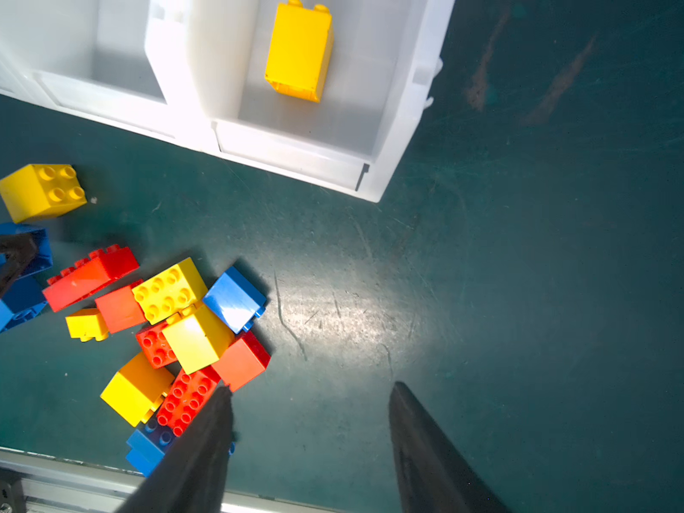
Which 3D move takes the yellow brick seen at 42,193 to the blue brick seen at 22,303, stated as camera left/right, up/down and forward/back distances?
A: right: 45 millimeters, down: 83 millimeters and forward: 31 millimeters
B: left: 45 millimeters, up: 83 millimeters and forward: 31 millimeters
C: right: 45 millimeters, up: 83 millimeters and forward: 31 millimeters
D: left: 45 millimeters, down: 83 millimeters and forward: 31 millimeters
D: left: 45 millimeters, down: 83 millimeters and forward: 31 millimeters
To get the yellow brick seen at 42,193 onto the blue lego seen at 232,298, is the required image direction down or up?
A: down
B: up
A: down
quick one: does the blue brick seen at 22,303 move right or left to get to the blue lego seen at 232,298?
A: right
B: left
A: right
